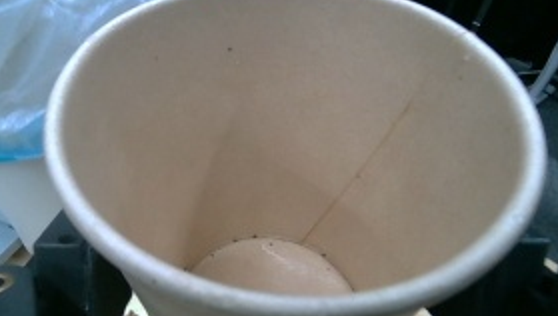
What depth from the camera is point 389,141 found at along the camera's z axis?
10.1 centimetres

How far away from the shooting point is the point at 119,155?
0.275 ft

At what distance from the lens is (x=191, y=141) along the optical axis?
11.2cm

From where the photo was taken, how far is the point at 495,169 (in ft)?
0.235

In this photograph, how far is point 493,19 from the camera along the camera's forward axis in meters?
2.014

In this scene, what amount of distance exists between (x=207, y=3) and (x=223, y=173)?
0.057m

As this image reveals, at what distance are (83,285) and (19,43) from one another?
197 mm

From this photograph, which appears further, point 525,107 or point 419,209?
point 419,209

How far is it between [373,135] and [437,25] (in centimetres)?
3.0

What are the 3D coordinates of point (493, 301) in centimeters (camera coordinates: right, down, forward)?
(3.5, 2.3, 7.5)

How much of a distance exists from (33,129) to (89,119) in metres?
0.207

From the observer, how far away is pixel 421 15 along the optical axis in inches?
3.36

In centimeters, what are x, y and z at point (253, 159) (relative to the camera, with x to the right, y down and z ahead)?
(-0.8, 0.0, 13.2)

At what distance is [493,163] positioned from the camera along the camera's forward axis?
0.073m

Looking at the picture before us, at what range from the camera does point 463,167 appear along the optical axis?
8.2 centimetres

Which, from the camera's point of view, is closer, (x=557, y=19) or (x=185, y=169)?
(x=185, y=169)

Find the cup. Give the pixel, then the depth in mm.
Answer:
(297, 169), 134 mm

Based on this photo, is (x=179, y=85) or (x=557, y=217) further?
(x=557, y=217)
